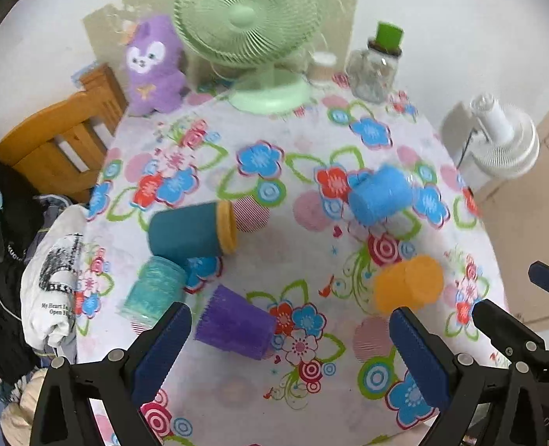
Which is nearer in depth, the purple cup or the point at x=113, y=111? Answer in JSON.
=> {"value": "purple cup"}
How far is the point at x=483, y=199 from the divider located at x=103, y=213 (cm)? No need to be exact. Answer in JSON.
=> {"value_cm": null}
Measure the point at x=472, y=269 to the point at x=143, y=250, straight line. [cm] No need to be exact. Answer in JSON.
=> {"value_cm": 51}
Say the depth of the point at x=237, y=90. [cm] No need to be exact. Answer in JSON.
=> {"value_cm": 44}
